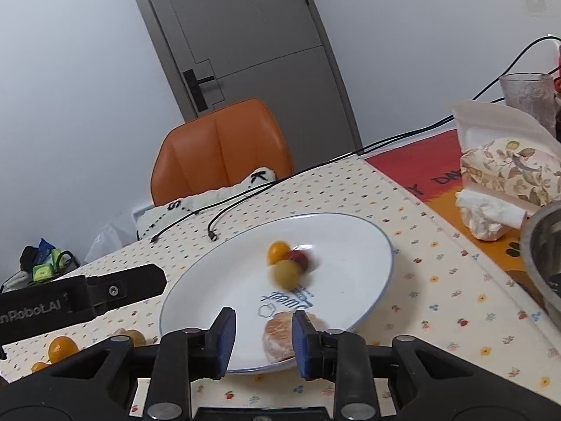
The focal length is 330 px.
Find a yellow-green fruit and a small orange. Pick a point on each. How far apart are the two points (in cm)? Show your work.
Yellow-green fruit: at (286, 271), depth ≈ 29.5 cm
Small orange: at (62, 347), depth ≈ 30.5 cm
Offset across the image ≈ 26.2 cm
Depth offset = 30.5 - 29.5 = 1.0 cm
Total distance = √(offset across the image² + depth offset²) = √(26.2² + 1.0²) = 26.2 cm
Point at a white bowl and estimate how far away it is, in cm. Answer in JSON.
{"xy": [347, 279], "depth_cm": 27.7}
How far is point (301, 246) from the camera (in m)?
0.341
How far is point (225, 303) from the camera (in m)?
0.320
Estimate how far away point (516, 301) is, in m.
0.181
